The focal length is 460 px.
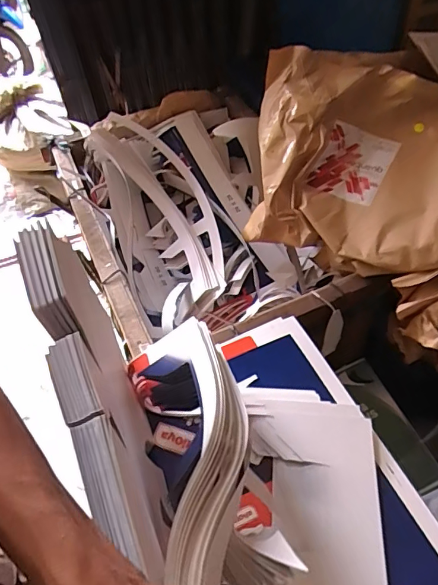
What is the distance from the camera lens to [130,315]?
2.987 ft

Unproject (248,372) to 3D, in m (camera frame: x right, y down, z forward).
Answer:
(0.048, 0.129, 0.755)

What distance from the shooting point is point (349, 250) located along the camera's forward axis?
0.89 metres

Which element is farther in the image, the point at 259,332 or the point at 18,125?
the point at 18,125

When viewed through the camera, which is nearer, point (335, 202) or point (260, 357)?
point (260, 357)

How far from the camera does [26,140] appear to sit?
6.604 feet

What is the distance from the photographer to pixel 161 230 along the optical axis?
124.5cm

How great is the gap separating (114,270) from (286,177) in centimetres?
40.8

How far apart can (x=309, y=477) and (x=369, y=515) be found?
3.41 inches

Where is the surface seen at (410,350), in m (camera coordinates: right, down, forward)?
(0.410, 0.122, 0.981)

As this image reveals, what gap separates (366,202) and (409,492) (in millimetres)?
521

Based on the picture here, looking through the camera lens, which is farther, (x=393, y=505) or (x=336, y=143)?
(x=336, y=143)

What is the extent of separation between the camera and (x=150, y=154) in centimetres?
130.0

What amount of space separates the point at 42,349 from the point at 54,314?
1.76 metres

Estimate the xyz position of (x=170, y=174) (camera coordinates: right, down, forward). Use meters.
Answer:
(-0.139, -0.342, 1.331)

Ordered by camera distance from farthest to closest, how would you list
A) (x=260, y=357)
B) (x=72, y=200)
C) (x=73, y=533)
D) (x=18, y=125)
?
(x=18, y=125) → (x=72, y=200) → (x=260, y=357) → (x=73, y=533)

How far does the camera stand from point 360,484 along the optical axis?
2.044 feet

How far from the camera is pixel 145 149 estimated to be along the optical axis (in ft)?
4.25

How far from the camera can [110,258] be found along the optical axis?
39.61 inches

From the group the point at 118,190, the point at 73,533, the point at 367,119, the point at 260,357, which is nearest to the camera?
the point at 73,533

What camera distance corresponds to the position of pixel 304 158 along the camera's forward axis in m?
0.92

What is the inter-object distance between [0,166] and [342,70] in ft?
5.61

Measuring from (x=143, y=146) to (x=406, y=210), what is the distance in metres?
0.76
